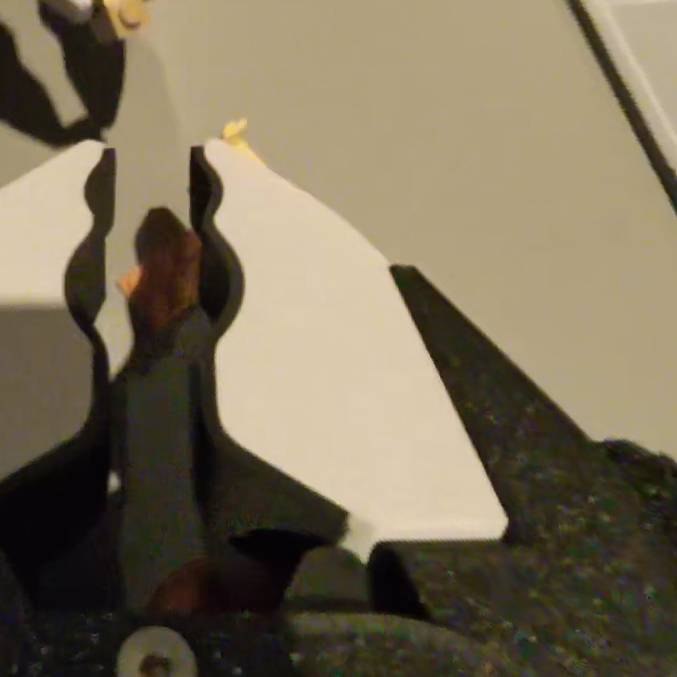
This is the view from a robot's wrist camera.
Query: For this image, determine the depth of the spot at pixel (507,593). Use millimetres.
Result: 70 millimetres from the camera.
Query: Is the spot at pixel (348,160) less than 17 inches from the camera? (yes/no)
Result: Yes
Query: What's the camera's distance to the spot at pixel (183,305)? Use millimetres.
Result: It's roughly 176 millimetres from the lens.
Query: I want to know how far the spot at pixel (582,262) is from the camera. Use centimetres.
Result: Roughly 21.0 centimetres.
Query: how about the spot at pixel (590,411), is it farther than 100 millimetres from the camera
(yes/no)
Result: Yes
